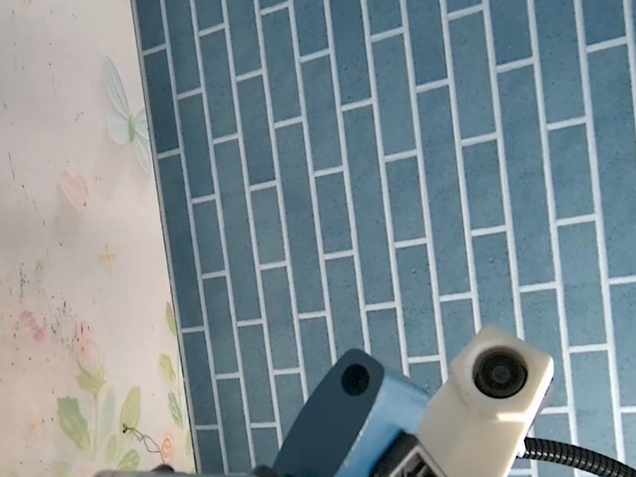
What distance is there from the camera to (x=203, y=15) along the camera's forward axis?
26.49 inches

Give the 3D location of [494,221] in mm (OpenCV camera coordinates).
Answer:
(186, -10, 598)

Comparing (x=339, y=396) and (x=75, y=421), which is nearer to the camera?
(x=339, y=396)

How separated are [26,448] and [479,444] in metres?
0.31

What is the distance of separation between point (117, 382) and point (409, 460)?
1.287 ft

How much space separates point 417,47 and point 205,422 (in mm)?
495

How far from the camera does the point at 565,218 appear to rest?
0.58 meters

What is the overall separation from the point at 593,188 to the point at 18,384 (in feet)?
1.85

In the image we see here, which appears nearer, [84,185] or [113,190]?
[84,185]

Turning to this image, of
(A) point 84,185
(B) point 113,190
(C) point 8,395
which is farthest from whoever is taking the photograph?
(B) point 113,190

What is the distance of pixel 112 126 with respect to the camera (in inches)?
20.67

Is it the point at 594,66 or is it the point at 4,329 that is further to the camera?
the point at 594,66

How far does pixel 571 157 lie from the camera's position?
58.6 cm

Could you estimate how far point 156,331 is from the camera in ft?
1.79

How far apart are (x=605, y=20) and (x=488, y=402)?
0.50m

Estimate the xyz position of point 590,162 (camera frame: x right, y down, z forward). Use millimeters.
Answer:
(272, -65, 582)

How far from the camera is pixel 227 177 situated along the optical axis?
66.1 cm

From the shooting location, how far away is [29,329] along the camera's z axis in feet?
1.19

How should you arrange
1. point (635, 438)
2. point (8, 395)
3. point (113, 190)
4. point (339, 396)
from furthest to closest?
point (635, 438) → point (113, 190) → point (8, 395) → point (339, 396)

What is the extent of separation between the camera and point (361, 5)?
63.4 cm

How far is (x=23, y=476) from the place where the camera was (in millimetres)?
329

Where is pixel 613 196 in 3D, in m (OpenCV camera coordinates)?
(0.293, -0.033, 0.577)

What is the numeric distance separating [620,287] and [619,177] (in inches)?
4.10
